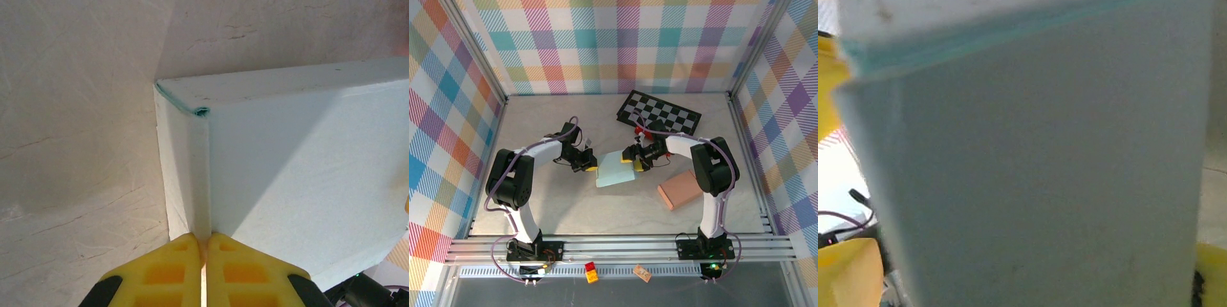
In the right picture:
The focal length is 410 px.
Query: Give the distance from the end effector fingertips to the box at pixel (1036, 167). Report lengths in centimeters.
Result: The gap is 4.9 cm.
